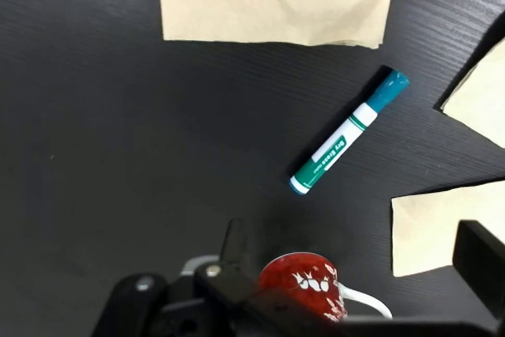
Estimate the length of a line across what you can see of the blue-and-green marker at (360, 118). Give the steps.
Actual size ≈ 13.2 cm
Edges: (293, 190), (402, 73)
Apparent size = √((402 − 293)² + (190 − 73)²) = 160 px
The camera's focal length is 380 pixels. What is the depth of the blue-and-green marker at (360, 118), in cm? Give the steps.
Depth = focal length × actual size / apparent size = 380 × 13.2 / 160 = 31.4 cm
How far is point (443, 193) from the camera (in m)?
0.386
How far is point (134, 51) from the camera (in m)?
0.295
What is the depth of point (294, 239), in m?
0.406
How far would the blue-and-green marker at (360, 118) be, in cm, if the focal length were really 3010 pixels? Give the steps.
Depth = focal length × actual size / apparent size = 3010 × 13.2 / 160 = 248.3 cm
